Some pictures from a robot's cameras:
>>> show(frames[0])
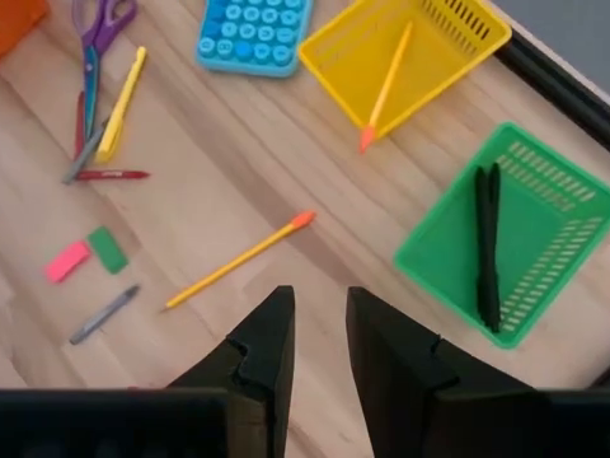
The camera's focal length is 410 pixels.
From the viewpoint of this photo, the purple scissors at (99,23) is 45.3 cm away.
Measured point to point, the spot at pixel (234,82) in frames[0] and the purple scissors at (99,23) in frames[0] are 17.5 cm apart.
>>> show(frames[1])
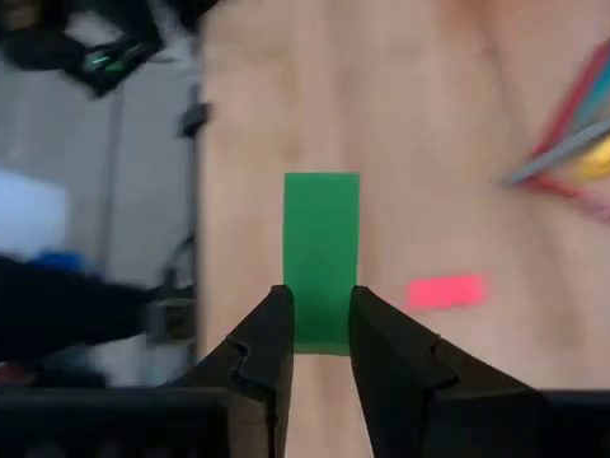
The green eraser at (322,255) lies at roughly 10.7 cm from the camera.
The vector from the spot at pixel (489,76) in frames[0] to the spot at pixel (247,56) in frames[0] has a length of 24.1 cm.
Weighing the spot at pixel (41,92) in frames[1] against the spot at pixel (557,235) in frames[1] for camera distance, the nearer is the spot at pixel (557,235) in frames[1].
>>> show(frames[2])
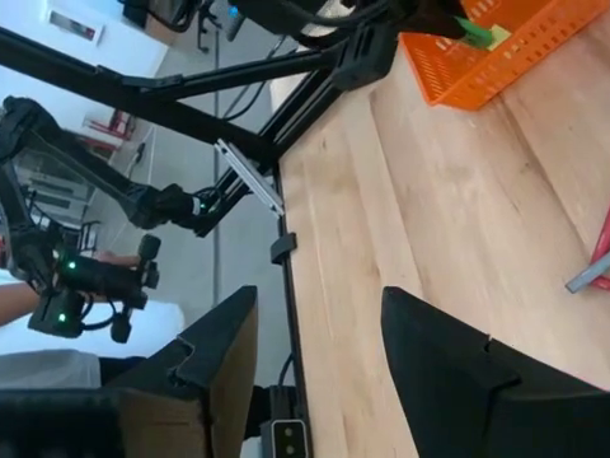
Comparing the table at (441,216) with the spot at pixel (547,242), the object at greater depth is the table at (441,216).
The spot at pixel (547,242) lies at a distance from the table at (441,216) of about 10.1 cm.
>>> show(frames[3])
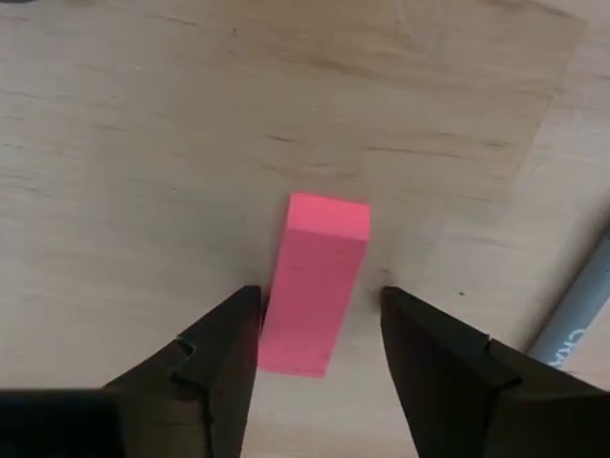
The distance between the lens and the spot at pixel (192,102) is 8.5 cm.
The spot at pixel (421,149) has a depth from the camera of 9.2 cm.
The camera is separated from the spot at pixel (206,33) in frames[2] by 359.8 cm.
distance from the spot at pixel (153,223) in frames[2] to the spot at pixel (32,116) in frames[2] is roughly 25.9 cm
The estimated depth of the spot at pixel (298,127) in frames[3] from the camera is 8.8 cm.
